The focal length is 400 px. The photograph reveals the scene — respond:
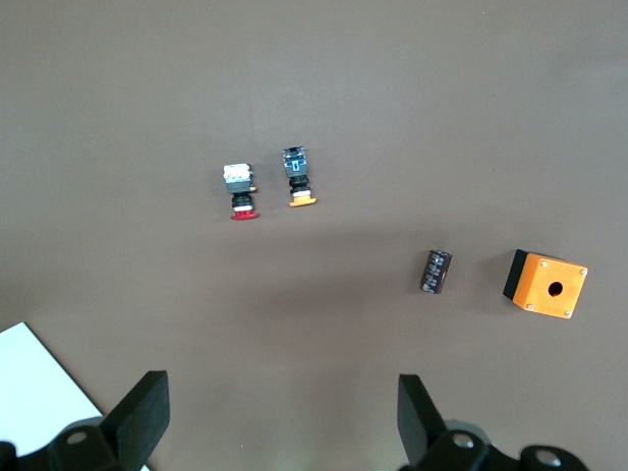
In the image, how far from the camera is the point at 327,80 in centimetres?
55.2

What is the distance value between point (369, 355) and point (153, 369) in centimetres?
35.2

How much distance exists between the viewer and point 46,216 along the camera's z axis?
1.915ft

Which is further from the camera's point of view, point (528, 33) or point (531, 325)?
point (531, 325)

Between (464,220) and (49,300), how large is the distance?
653mm

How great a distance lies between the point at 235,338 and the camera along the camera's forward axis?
624 mm

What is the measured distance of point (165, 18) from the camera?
0.534m

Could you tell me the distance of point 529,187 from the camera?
583 millimetres

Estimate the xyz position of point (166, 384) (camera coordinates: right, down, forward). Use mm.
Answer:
(-62, 62, 162)

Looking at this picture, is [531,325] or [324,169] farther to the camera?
[531,325]

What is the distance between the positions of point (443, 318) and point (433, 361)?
0.247ft

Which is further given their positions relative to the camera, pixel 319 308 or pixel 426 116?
pixel 319 308

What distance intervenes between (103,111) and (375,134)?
15.27 inches

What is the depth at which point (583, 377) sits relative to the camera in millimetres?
645

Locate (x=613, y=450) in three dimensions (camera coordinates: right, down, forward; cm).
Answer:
(51.7, 37.1, 67.2)

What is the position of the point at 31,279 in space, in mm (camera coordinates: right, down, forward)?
(-438, 68, 602)

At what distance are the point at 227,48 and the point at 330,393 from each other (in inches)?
21.59

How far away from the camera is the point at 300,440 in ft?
2.172

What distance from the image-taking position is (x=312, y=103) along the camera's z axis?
557mm

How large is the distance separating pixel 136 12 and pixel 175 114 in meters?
0.140

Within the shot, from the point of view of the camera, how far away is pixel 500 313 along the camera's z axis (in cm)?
62.2
